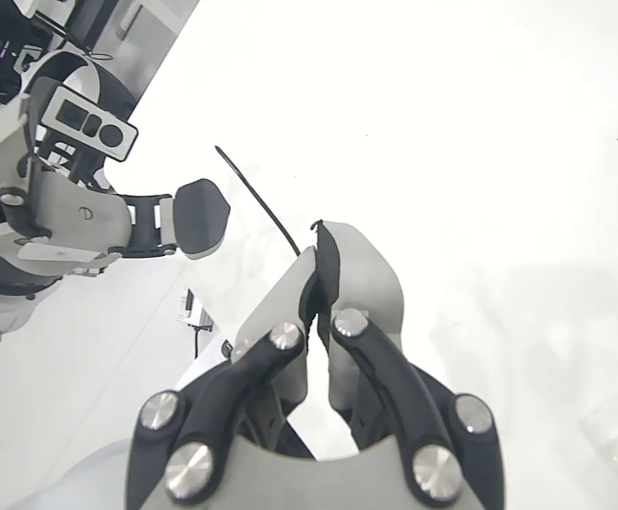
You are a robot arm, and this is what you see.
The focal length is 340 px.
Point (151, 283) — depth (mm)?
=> about 1549 mm
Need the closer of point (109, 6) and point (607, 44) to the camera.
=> point (607, 44)
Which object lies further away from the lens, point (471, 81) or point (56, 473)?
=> point (56, 473)
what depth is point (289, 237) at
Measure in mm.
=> about 348 mm
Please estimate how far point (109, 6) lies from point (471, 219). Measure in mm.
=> about 2653 mm
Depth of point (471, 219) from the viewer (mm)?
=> about 268 mm
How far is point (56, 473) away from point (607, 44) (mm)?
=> about 2618 mm
